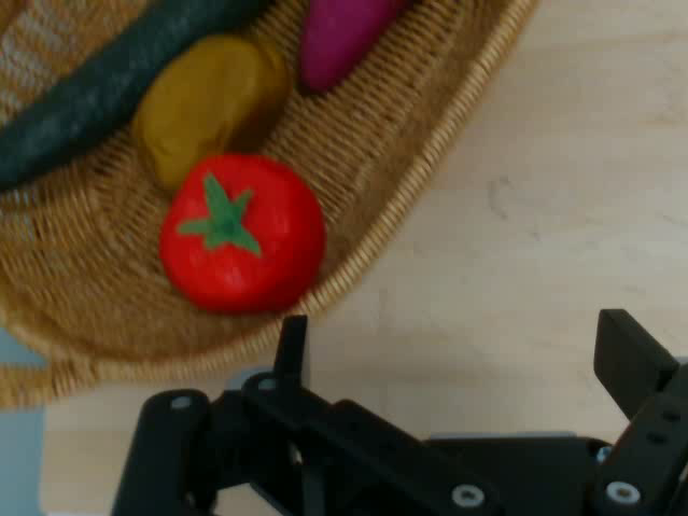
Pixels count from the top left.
**Question:** Where in the image can you see the potato?
**Answer:** (210, 102)

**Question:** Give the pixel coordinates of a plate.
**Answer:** no plate visible

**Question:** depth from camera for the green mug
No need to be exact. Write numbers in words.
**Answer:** not visible

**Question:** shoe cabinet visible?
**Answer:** no

**Question:** Camera-to-point (643, 111) range? No need to be exact. Write numbers in words.
**Answer:** thirty centimetres

**Question:** Give the pixel coordinates of the tomato.
**Answer:** (242, 232)

**Question:** Depth of point (384, 130) from the viewer? No need to be exact. Write numbers in words.
**Answer:** thirty-two centimetres

